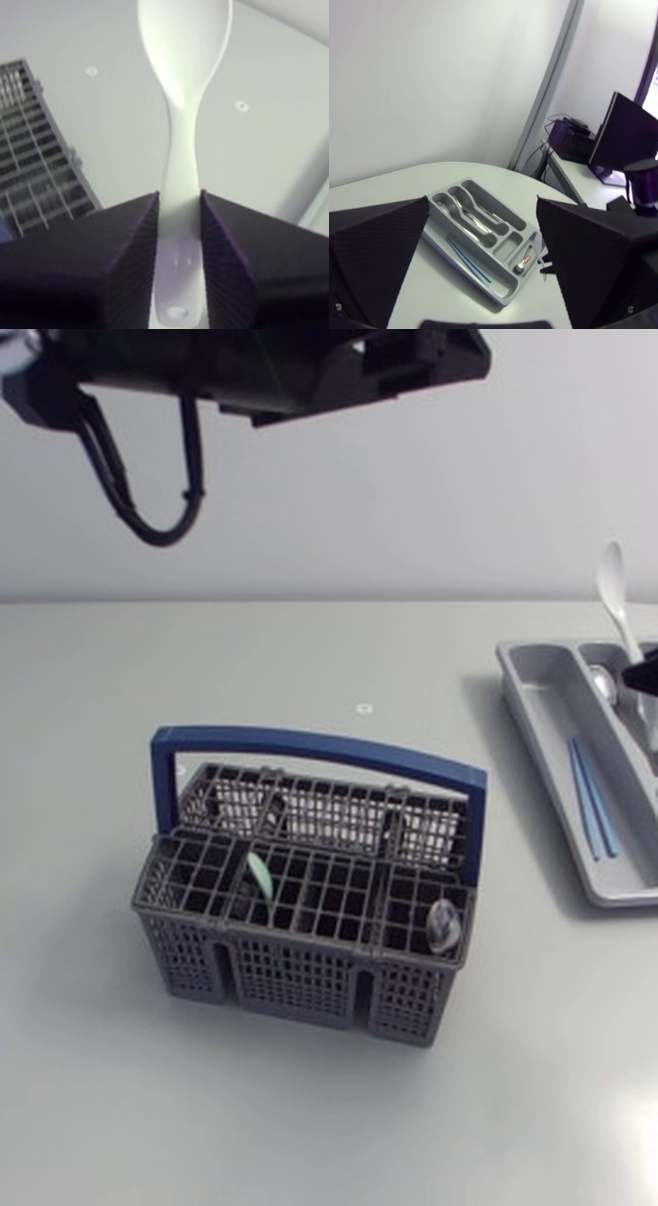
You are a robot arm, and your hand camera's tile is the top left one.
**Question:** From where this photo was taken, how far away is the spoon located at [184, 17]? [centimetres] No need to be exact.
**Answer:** 10

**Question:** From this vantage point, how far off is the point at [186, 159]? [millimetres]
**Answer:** 100

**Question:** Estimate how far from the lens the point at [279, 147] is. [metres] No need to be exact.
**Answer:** 0.45

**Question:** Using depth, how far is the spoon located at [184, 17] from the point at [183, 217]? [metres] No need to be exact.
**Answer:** 0.06

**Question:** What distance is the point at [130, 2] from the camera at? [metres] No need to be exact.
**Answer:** 0.67

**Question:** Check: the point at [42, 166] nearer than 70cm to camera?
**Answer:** yes

